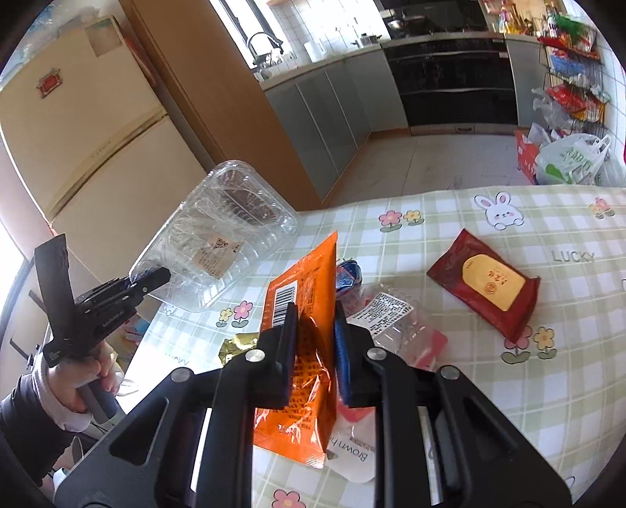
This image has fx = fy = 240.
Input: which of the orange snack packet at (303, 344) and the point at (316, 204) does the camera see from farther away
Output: the point at (316, 204)
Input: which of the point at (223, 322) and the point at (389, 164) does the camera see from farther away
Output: the point at (389, 164)
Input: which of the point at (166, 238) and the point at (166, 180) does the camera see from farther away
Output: the point at (166, 180)
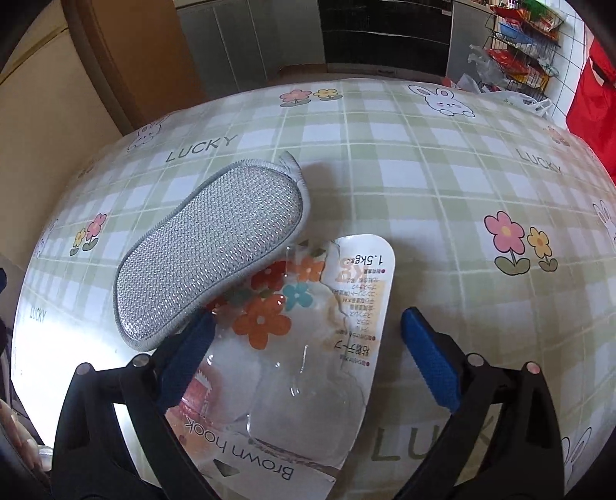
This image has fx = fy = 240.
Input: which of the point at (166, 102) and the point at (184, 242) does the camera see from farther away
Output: the point at (166, 102)
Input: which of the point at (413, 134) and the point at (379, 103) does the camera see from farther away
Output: the point at (379, 103)
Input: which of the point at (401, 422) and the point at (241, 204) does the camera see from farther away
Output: the point at (241, 204)
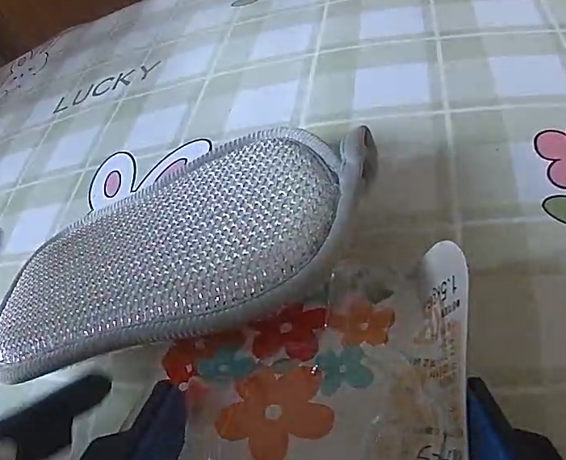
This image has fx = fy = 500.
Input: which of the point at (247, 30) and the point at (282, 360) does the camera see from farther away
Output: the point at (247, 30)
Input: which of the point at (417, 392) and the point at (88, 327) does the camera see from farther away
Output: the point at (88, 327)
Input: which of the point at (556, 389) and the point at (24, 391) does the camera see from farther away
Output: the point at (24, 391)
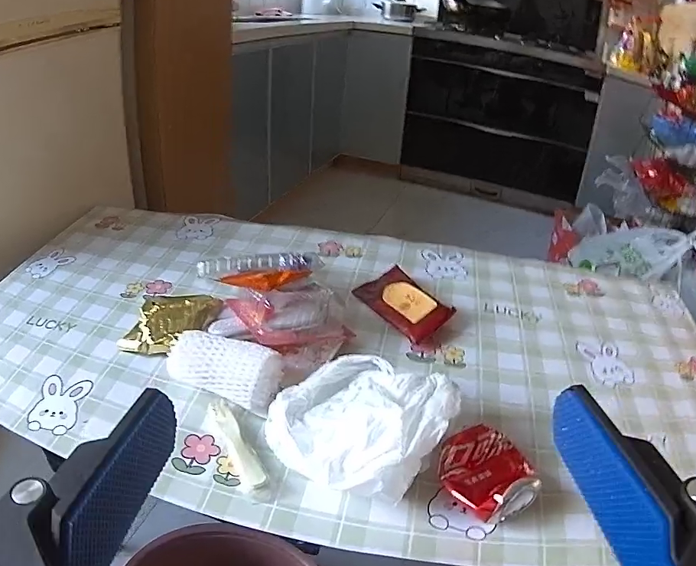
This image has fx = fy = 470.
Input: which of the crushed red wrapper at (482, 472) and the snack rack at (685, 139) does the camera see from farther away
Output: the snack rack
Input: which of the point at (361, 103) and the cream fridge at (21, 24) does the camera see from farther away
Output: the point at (361, 103)
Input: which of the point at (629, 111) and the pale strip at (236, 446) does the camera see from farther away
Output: the point at (629, 111)
